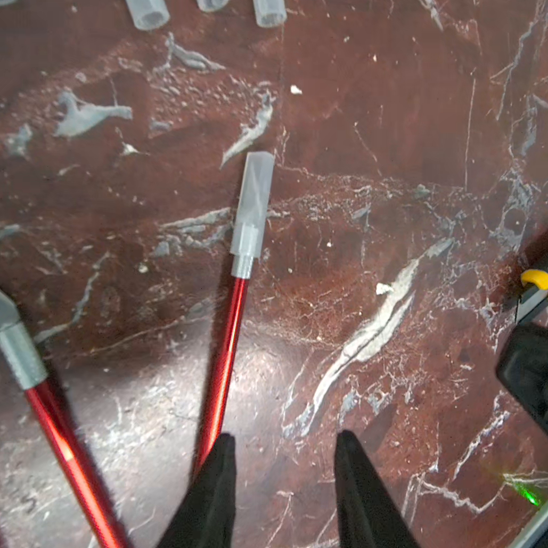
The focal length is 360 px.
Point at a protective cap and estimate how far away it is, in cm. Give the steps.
Pixel: (252, 210)
Endpoints: (241, 277), (261, 151)
Size in the image = √((261 − 241)² + (277 − 151)²) = 128 px
Real size ≈ 5.1 cm
Distance from the camera = focal length × real size / size in the image = 360 × 5.1 / 128 = 14.3 cm
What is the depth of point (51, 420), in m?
0.12
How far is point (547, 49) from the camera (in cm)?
23.6
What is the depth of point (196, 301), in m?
0.15
